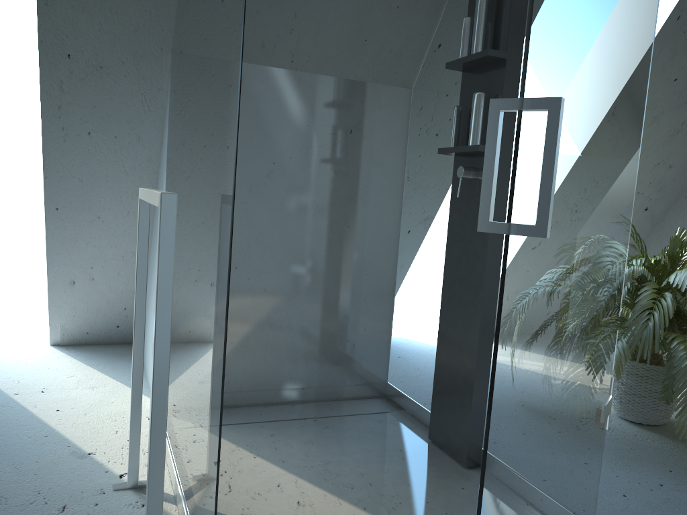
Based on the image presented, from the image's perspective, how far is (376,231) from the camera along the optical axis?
2.59 m

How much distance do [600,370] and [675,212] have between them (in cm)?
277

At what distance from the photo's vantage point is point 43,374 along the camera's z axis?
2.63 m

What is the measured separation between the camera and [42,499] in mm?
1620

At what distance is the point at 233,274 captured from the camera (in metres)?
2.38

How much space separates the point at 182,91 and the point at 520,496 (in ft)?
4.97

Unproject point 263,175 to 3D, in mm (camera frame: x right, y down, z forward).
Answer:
(-317, -328, 2373)

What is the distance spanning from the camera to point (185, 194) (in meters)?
1.71

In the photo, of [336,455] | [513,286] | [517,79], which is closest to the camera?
[513,286]

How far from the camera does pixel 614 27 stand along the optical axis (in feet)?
3.32

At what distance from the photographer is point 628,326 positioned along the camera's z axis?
7.80 feet

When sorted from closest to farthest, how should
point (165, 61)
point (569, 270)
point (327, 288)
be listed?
point (569, 270), point (165, 61), point (327, 288)

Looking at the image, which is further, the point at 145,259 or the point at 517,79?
the point at 517,79

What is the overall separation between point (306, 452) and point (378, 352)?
713mm

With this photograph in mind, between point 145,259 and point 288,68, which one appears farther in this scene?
point 288,68

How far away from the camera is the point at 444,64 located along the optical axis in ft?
7.65

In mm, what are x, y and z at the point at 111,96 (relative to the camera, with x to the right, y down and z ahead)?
(-877, -609, 2245)

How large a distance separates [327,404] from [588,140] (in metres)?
1.87

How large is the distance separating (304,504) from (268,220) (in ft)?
3.68

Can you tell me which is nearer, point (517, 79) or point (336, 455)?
point (517, 79)

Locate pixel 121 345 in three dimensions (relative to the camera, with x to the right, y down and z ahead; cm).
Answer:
(-119, 47, 319)

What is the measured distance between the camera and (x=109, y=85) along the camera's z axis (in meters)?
2.21

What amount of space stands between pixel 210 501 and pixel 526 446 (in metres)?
0.69
